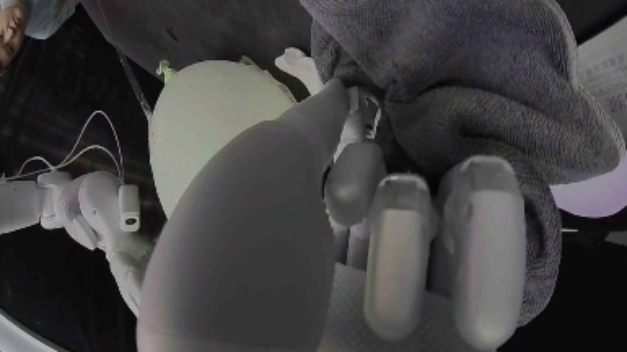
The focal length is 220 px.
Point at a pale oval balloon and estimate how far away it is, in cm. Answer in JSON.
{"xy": [202, 108], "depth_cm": 15.8}
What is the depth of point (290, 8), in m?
0.129
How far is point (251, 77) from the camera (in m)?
0.176
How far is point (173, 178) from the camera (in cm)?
16.0
